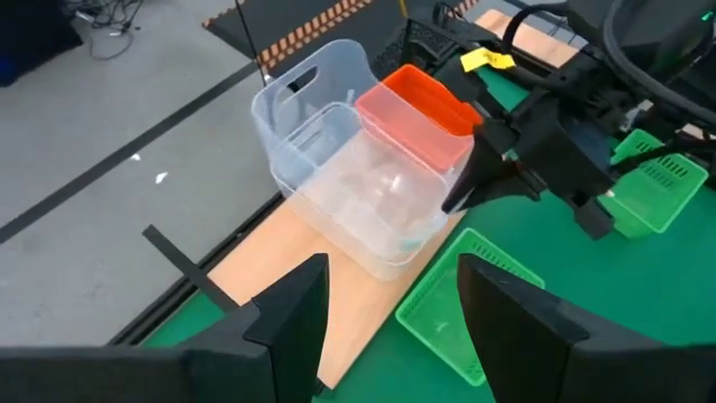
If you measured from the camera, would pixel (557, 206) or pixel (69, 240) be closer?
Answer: pixel (557, 206)
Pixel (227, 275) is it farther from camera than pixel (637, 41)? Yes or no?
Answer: yes
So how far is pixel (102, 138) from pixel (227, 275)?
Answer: 161 centimetres
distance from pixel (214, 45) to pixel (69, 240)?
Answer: 119 centimetres
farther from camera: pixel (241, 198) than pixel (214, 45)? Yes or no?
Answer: no
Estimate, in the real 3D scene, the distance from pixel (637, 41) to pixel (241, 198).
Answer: 144 centimetres
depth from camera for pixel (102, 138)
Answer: 162 centimetres
